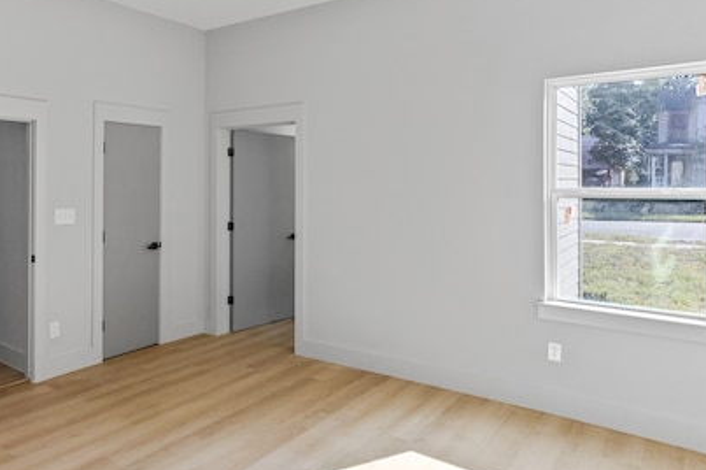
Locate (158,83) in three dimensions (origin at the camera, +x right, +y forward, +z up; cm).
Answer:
(-190, 481, 148)

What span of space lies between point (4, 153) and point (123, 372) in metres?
2.12

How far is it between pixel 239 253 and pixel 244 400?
2.03m

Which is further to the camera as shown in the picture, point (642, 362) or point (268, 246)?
point (268, 246)

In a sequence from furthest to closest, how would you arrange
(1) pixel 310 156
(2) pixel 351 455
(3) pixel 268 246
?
(3) pixel 268 246
(1) pixel 310 156
(2) pixel 351 455

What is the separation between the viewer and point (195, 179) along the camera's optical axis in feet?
17.5

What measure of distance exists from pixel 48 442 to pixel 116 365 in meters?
1.40

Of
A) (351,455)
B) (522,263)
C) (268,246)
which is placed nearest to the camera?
(351,455)

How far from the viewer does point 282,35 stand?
188 inches

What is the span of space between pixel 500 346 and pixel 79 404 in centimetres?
303

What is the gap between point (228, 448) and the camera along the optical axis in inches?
125

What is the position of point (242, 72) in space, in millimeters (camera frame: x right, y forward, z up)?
(-1121, 5082, 1637)

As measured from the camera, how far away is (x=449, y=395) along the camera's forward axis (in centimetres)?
416

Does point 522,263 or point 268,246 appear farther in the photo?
point 268,246

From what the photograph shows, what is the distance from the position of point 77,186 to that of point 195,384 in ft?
6.27

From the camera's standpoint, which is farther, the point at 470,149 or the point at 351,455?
the point at 470,149

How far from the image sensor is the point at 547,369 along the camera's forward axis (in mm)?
3889

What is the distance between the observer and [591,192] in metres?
3.70

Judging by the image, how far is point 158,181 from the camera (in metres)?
4.92

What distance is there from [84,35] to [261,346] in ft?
10.7

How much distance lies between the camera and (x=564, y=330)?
3.80 m

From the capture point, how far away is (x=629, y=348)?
362 centimetres

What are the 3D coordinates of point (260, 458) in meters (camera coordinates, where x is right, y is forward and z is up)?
(-0.55, 3.07, -1.27)
